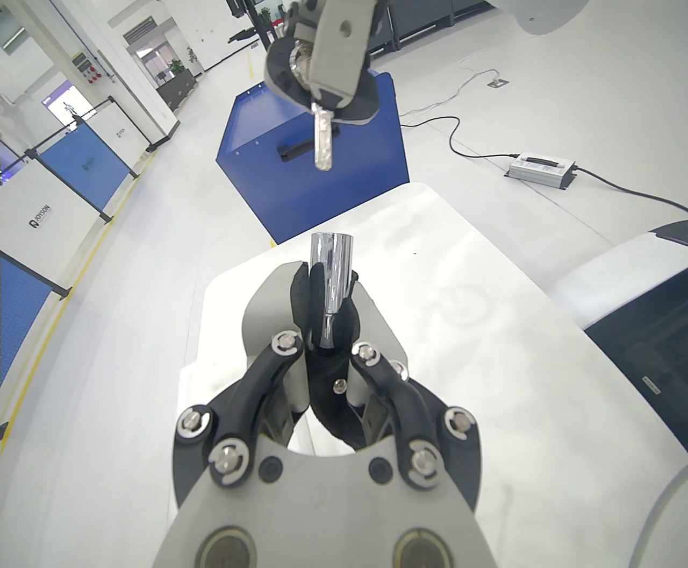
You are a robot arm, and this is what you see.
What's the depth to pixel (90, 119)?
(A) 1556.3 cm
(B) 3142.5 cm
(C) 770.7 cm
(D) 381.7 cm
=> (D)
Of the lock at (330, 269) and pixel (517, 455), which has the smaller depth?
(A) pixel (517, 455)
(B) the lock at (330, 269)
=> (B)
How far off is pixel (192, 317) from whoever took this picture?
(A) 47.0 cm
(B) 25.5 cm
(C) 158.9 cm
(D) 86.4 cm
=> (C)
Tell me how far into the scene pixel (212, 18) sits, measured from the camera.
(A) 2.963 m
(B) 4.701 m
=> (B)
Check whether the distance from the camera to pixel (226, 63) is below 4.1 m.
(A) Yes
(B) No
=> (B)
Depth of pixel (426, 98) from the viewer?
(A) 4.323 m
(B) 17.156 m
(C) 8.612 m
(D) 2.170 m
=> (D)
